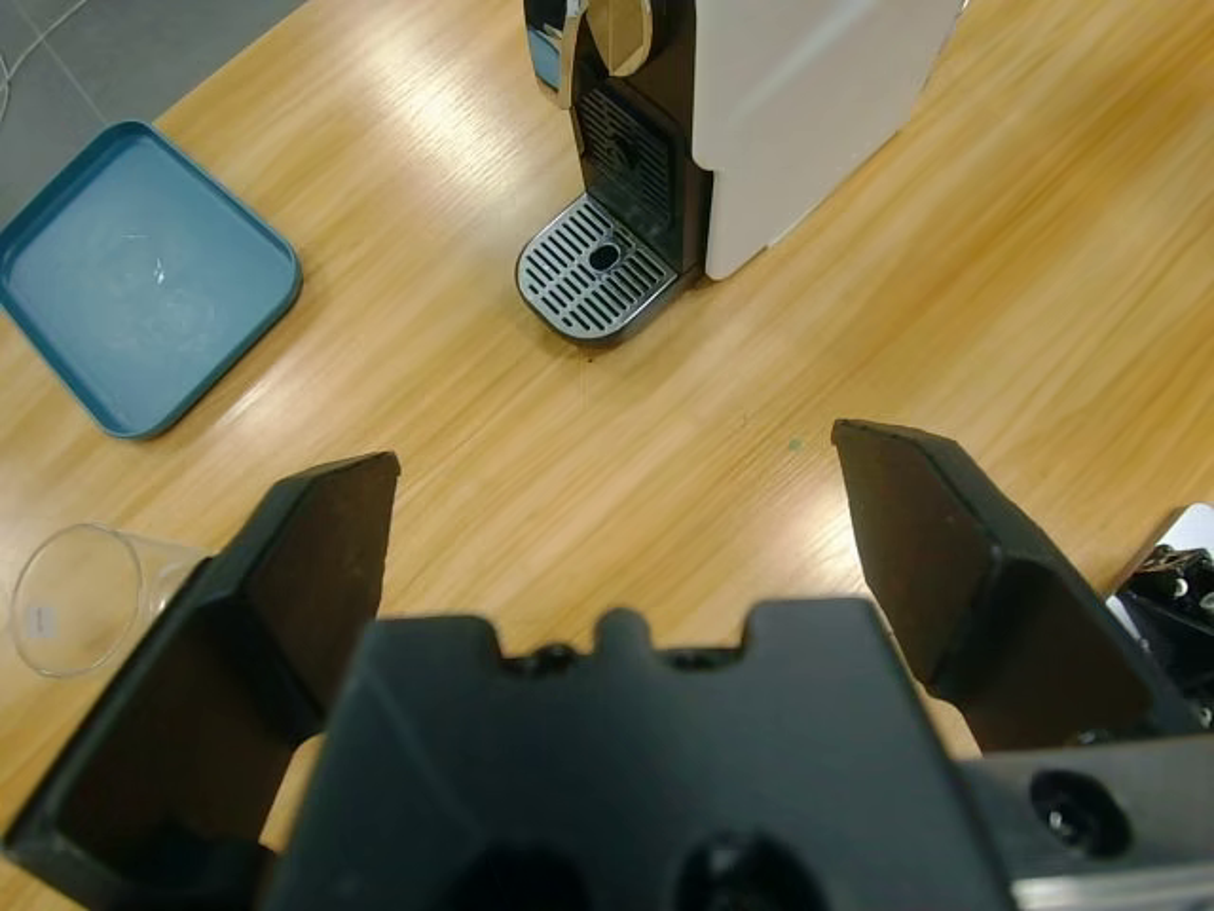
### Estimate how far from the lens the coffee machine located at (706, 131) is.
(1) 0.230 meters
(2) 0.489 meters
(1) 0.230 meters

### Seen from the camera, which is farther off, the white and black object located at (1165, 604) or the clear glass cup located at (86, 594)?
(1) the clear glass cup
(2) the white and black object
(1) the clear glass cup

